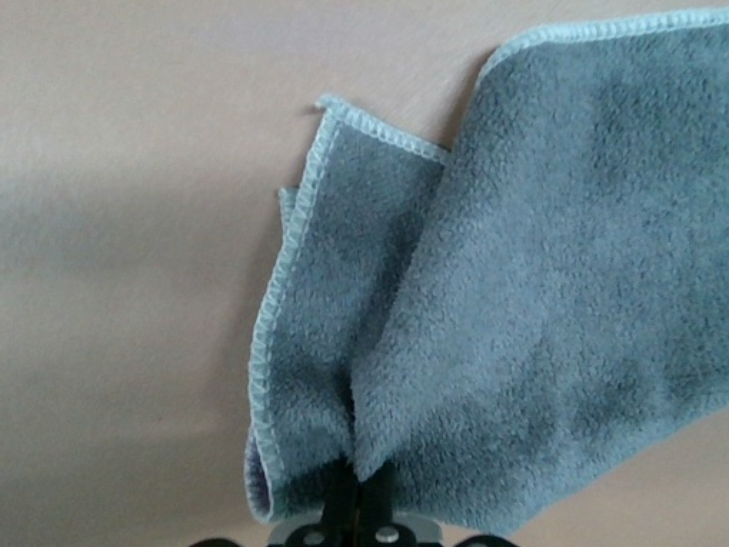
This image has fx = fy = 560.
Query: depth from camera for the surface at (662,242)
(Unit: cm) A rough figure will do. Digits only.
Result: 17
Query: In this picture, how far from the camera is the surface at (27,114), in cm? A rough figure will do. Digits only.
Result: 15
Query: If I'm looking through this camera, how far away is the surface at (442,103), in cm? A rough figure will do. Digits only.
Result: 16
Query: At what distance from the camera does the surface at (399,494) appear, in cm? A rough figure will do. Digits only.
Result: 15
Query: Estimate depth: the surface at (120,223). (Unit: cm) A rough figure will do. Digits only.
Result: 16
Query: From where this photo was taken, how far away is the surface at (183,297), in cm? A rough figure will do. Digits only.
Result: 16
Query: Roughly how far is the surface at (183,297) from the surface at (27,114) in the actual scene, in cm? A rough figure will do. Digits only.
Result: 6
